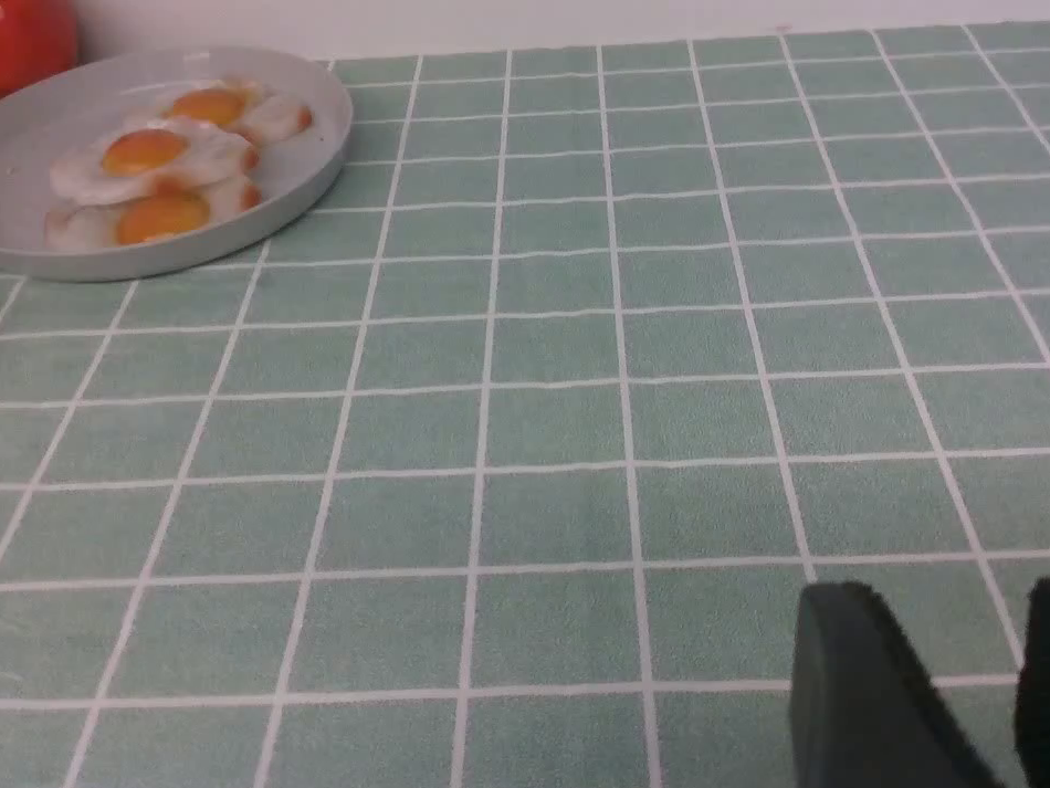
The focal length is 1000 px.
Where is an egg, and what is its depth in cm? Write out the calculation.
Location: (150, 155)
Opposite edges: (50, 178), (246, 140)
Span in pixels = √((246 − 50)² + (178 − 140)²) = 200 px
True span ≈ 8.6 cm
Distance = focal length × true span ÷ span in pixels = 1000 × 8.6 ÷ 200 = 43.0 cm
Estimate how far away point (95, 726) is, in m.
0.261
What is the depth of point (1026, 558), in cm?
28.3
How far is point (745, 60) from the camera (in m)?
0.524
